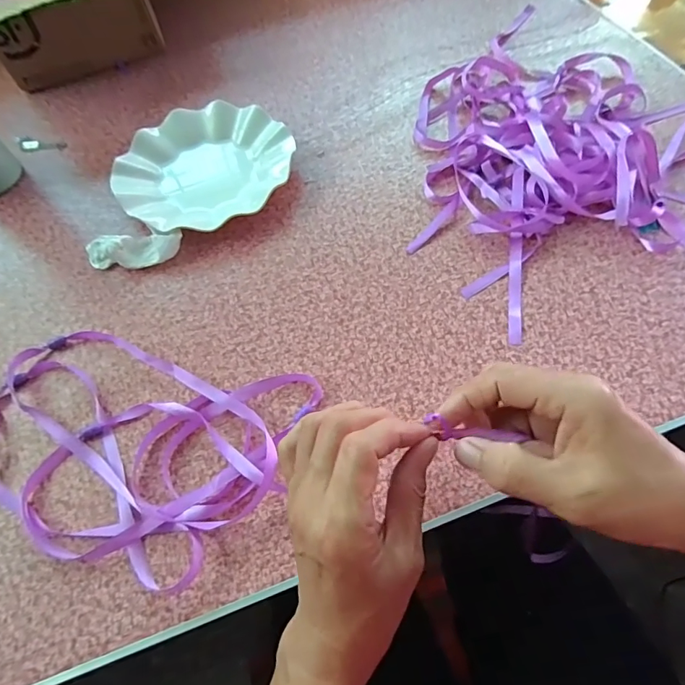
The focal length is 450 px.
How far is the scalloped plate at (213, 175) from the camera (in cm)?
48.1
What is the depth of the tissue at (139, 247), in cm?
43.4
